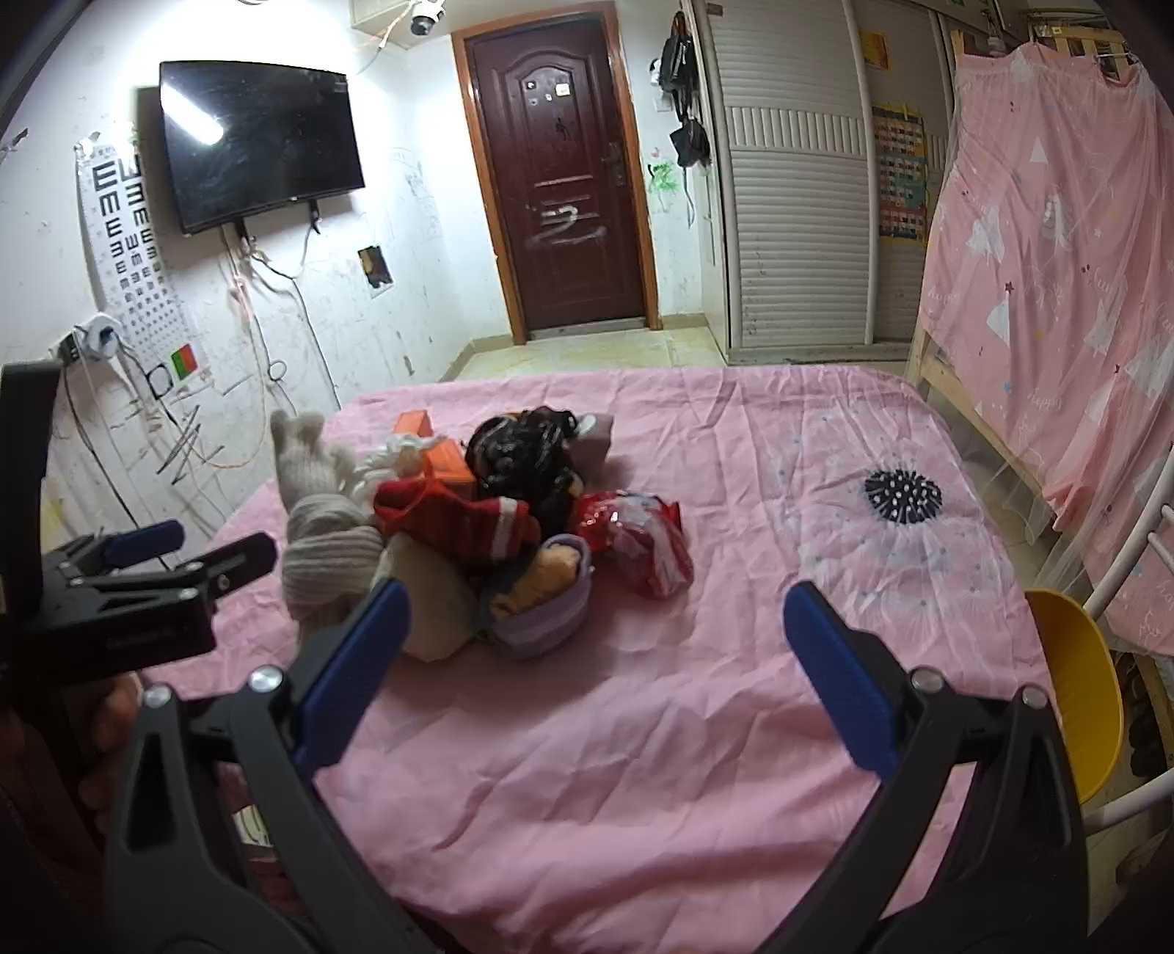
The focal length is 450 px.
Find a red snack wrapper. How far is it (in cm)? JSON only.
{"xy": [639, 544], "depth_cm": 20.3}
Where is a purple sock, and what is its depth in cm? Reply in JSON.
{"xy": [544, 610], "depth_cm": 17.7}
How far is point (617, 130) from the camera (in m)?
2.03
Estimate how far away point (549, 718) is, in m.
0.16
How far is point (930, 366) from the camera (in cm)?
131.9
